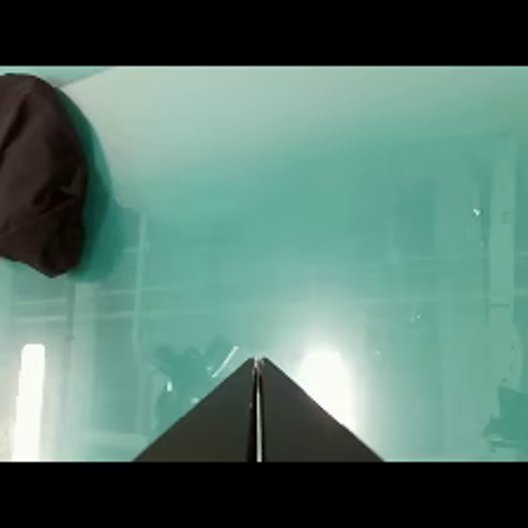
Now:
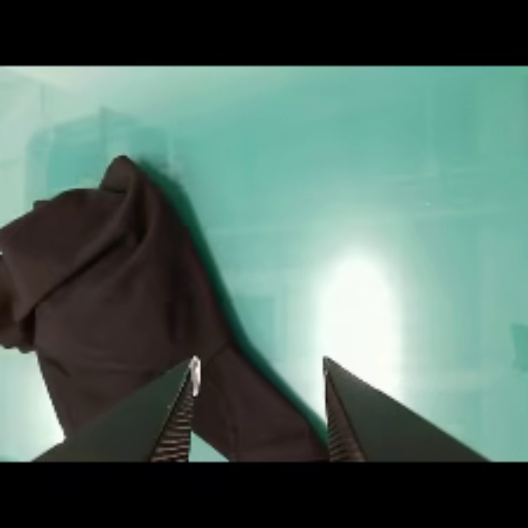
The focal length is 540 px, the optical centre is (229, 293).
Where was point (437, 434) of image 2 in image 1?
on the gripper
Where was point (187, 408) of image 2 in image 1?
on the gripper
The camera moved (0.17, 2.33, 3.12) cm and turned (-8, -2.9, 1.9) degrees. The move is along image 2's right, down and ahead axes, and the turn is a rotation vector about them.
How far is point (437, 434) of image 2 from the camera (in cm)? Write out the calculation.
Same point in image 1: it moves with the camera, so can't triangulate
Depth by eye: about 11.2 cm
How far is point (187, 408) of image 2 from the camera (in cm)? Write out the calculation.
Same point in image 1: it moves with the camera, so can't triangulate
Depth by eye: about 15.4 cm
